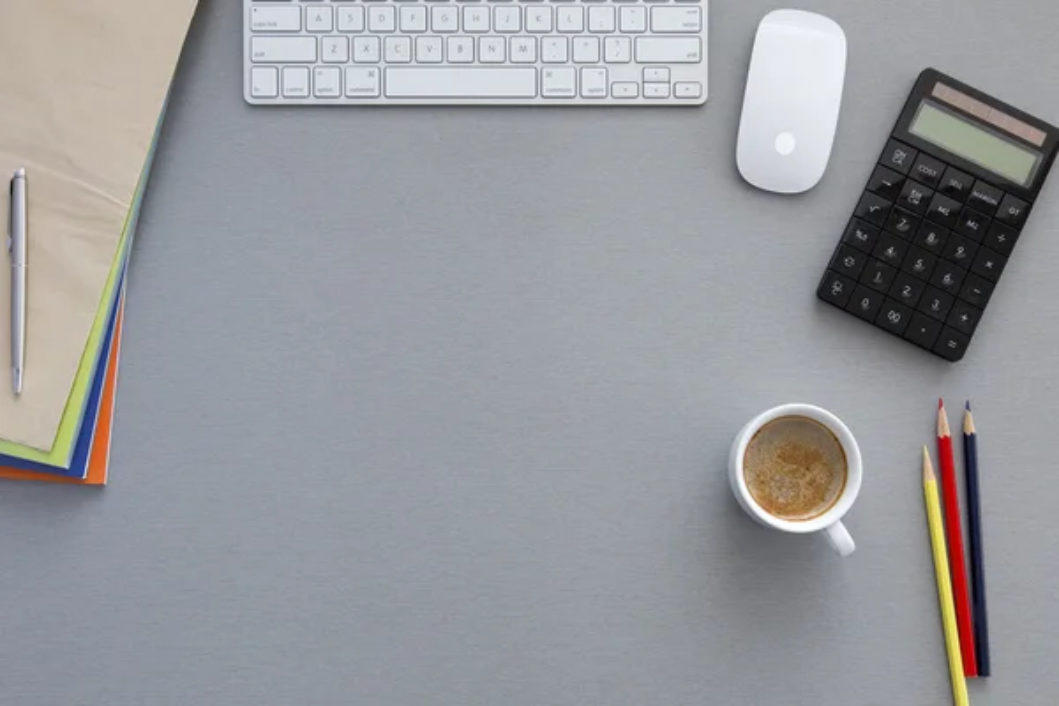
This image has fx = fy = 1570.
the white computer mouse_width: 59 mm
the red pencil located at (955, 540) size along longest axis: 173 mm
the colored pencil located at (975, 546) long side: 171 mm
